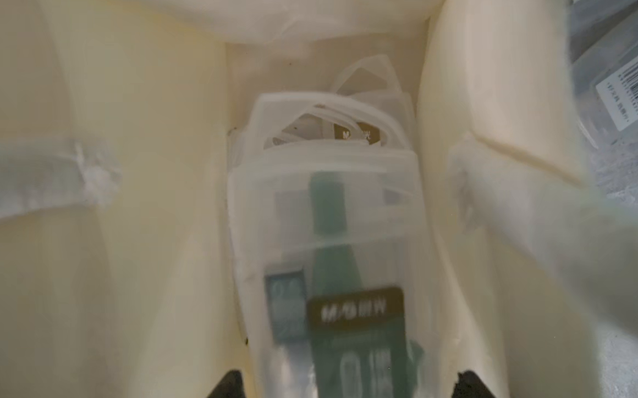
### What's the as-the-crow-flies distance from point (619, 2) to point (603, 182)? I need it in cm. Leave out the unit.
8

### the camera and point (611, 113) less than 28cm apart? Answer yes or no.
yes

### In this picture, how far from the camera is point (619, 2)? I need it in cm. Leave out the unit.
16

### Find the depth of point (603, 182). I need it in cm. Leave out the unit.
19

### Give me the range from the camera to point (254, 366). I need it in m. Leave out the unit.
0.13

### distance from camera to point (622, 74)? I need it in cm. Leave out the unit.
17

